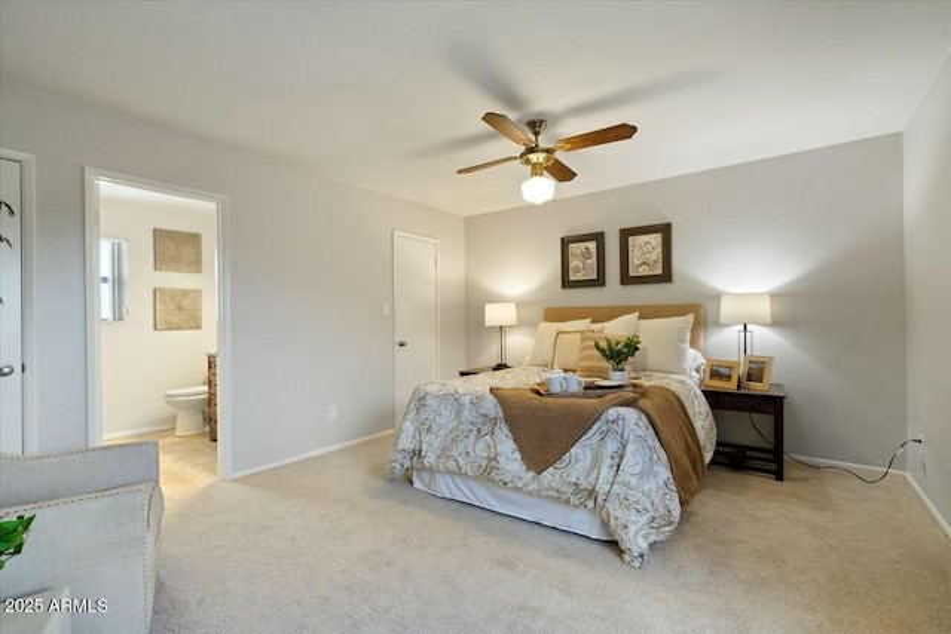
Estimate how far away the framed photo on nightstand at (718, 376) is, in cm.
345.3
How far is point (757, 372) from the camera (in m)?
3.402
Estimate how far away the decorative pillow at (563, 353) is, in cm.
384.6
